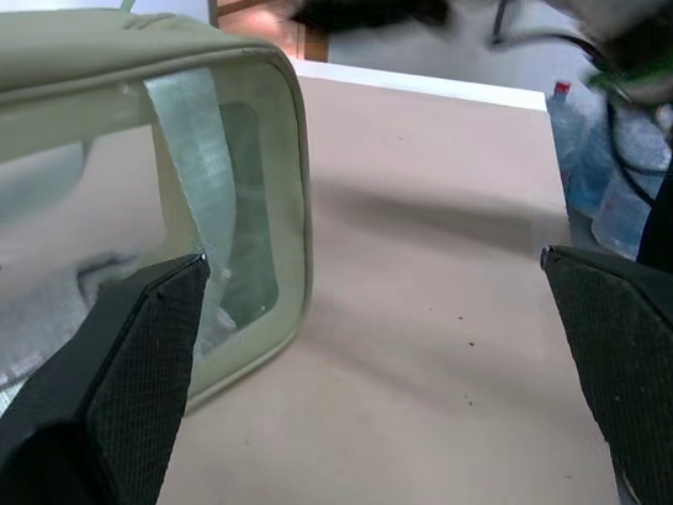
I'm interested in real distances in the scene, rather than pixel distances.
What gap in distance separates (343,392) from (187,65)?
159 millimetres

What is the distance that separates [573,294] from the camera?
90mm

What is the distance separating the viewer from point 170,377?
79 mm

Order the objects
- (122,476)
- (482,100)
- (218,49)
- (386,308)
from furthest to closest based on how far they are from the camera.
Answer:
(482,100) > (386,308) > (218,49) > (122,476)

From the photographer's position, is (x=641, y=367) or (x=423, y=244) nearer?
(x=641, y=367)

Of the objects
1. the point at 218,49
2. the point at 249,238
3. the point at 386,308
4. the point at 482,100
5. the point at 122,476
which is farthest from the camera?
the point at 482,100

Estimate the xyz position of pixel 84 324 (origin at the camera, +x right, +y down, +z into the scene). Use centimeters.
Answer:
(-3.7, 1.1, 7.1)

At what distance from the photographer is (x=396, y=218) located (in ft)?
1.206

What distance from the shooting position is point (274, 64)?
193 mm

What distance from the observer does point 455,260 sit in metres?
0.329

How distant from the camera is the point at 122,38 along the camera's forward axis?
0.508ft

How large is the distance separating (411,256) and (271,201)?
0.137m

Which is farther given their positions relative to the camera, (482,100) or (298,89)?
(482,100)

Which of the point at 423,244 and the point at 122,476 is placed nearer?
the point at 122,476

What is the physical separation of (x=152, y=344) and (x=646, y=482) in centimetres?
7.5

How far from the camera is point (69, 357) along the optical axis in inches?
2.55

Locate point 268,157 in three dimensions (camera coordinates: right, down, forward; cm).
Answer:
(-2.9, -4.2, 20.9)

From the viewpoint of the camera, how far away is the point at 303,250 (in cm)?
24.6

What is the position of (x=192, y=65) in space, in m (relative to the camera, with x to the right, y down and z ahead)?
(-0.049, -0.065, 0.165)

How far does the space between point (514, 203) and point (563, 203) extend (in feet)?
0.146

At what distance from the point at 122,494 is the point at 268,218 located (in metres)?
0.167

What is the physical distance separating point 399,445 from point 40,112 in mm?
184

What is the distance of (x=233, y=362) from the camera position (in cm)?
23.8
